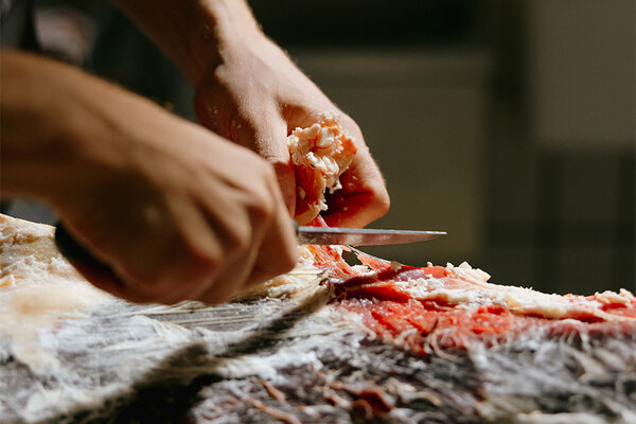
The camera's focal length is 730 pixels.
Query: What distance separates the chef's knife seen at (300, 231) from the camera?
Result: 36.7 centimetres
